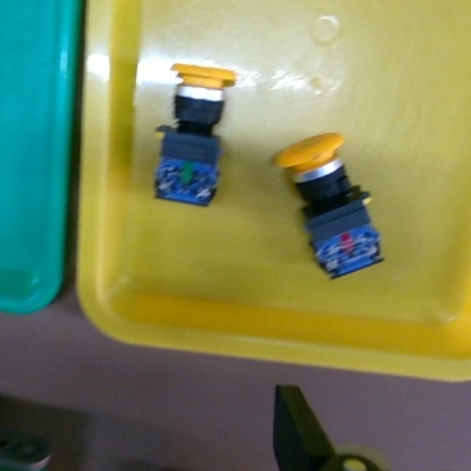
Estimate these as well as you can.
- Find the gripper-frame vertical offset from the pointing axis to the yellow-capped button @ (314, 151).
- up: 8.4 centimeters
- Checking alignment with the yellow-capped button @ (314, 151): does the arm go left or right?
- right
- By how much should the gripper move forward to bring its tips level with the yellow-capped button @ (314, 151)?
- 11.3 centimeters
